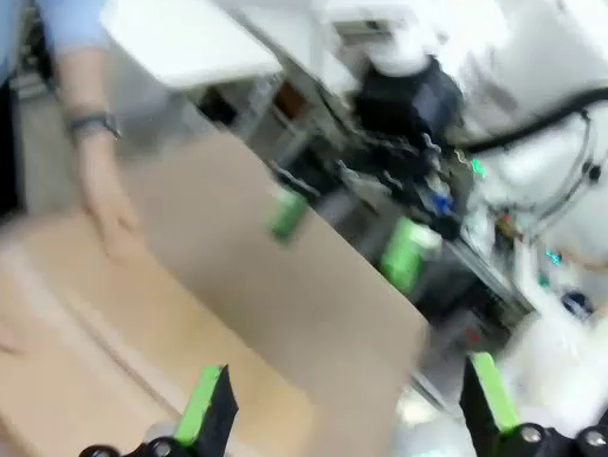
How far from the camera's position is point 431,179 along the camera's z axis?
263 mm

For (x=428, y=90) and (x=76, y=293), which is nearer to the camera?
(x=428, y=90)

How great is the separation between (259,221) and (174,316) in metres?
0.373

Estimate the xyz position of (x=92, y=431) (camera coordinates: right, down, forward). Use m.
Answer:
(-0.188, 0.174, 0.314)

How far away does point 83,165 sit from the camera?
458mm

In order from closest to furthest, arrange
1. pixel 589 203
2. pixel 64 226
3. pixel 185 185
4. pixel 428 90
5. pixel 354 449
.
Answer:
pixel 428 90 < pixel 64 226 < pixel 354 449 < pixel 185 185 < pixel 589 203

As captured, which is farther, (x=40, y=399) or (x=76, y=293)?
(x=76, y=293)

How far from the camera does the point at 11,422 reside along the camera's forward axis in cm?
27.6

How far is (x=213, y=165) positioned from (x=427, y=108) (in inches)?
24.57

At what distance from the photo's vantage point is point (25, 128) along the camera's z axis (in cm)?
174.0

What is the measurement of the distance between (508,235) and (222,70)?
1.569 metres

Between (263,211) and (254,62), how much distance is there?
0.712m

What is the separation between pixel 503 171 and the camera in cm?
163.5

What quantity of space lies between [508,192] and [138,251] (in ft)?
5.255

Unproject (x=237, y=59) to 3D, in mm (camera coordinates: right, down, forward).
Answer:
(-209, -523, 1248)

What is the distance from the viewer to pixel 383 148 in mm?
284

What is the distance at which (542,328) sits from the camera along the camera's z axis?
2.295ft

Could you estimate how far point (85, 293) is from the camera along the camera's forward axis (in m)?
0.397

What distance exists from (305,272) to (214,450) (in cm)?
66.3

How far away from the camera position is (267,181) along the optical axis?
906 millimetres

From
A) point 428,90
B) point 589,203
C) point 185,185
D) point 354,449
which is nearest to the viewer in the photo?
point 428,90

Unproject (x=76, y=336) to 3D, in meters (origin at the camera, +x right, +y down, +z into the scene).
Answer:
(-0.219, 0.100, 0.361)

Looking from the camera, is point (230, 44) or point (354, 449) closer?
point (354, 449)
